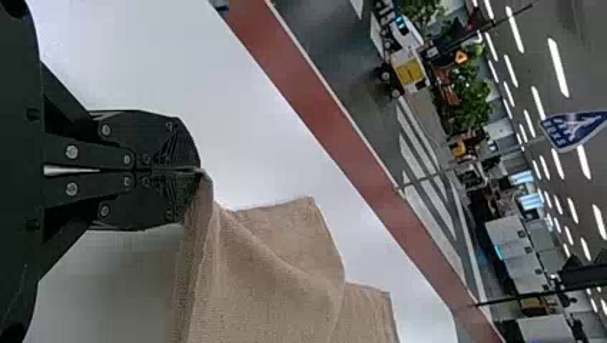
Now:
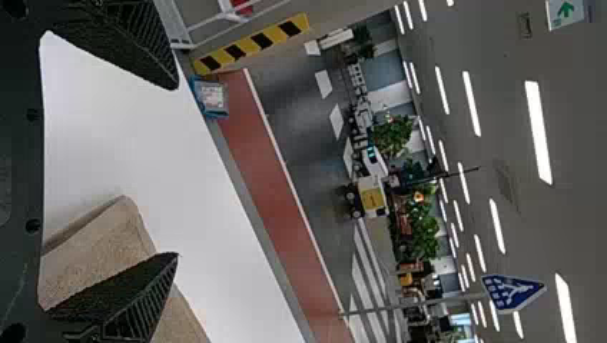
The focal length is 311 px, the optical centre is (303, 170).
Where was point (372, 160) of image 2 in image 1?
[403, 32]
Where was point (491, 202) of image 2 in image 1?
[550, 42]
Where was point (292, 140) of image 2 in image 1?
[309, 28]
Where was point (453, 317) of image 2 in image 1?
[513, 177]
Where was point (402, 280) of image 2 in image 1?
[455, 151]
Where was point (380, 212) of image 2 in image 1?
[420, 85]
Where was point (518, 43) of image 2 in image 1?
out of view
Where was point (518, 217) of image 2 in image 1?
[586, 50]
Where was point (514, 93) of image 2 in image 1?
out of view
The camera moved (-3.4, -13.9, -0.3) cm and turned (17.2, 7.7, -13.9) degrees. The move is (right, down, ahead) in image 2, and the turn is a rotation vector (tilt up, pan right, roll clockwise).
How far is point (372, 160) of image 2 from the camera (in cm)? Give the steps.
In image 1: (403, 32)
Lens distortion: small
With the camera's turn undone = (403, 32) rotated by (-17.2, -7.7, 13.9) degrees = (370, 155)
Parallax in y = 155 − 160 = -5 px, too small to triangulate
Depth ≈ 745.1 cm
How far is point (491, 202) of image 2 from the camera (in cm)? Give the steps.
In image 1: (550, 42)
Lens distortion: small
With the camera's turn undone = (550, 42) rotated by (-17.2, -7.7, 13.9) degrees = (489, 196)
Parallax in y = 196 − 202 = -6 px, too small to triangulate
Depth ≈ 636.3 cm
